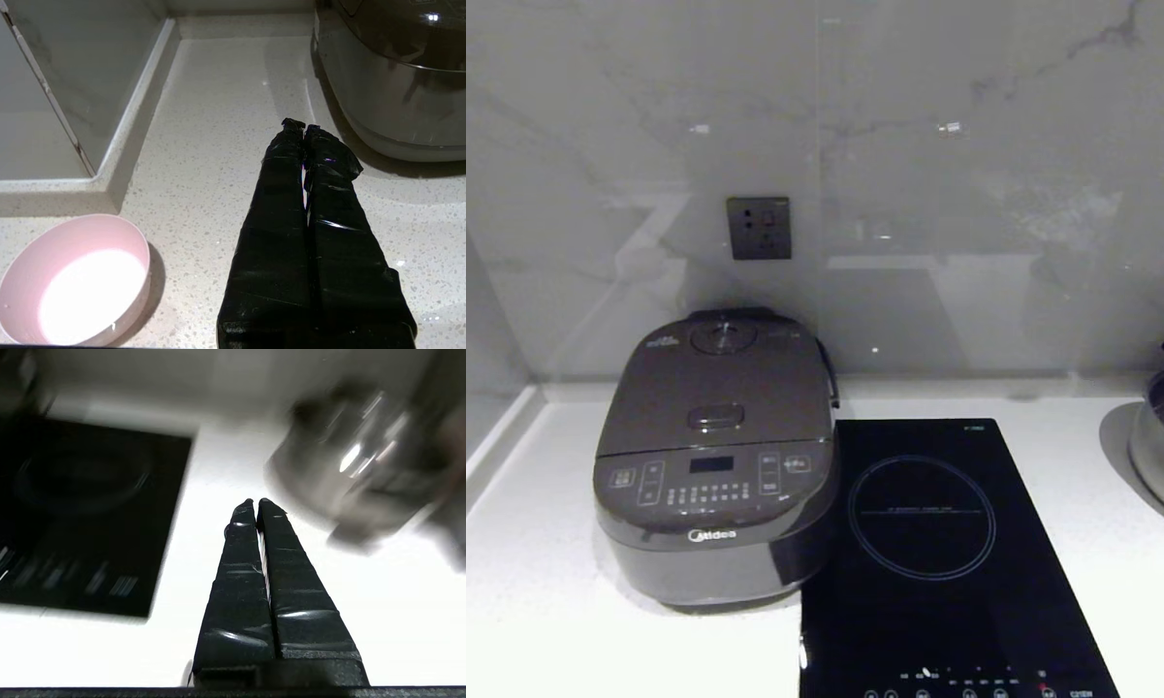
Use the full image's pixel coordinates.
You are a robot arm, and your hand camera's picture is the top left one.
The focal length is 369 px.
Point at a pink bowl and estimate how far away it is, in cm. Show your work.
Pixel: (75, 281)
Opposite edges: (3, 277), (150, 282)
Size in pixels = √((150 − 3)² + (282 − 277)²) = 147 px
True size ≈ 11.7 cm
Depth = focal length × true size / size in pixels = 369 × 11.7 / 147 = 29.4 cm
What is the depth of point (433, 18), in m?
0.296
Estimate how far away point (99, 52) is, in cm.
36.0
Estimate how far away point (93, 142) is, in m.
0.342
